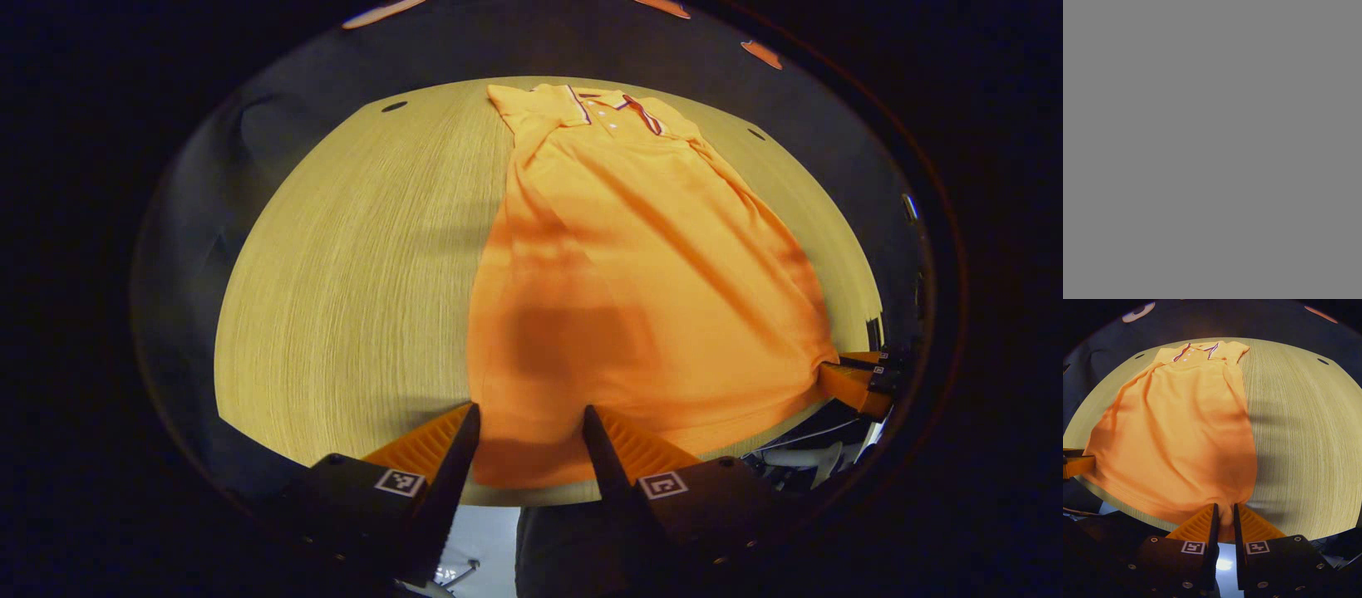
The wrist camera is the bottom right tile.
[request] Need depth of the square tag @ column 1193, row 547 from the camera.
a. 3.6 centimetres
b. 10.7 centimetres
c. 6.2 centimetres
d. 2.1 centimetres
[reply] c
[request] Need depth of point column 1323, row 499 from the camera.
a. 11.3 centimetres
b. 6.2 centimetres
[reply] a
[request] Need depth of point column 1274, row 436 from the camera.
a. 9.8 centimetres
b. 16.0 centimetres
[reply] b
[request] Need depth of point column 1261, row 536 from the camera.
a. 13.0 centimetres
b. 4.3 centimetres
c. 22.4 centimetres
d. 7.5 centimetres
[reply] d
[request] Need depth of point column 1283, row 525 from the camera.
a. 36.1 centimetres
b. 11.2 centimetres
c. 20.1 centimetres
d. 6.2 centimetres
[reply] b
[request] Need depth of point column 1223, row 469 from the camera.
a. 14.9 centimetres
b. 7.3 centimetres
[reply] a
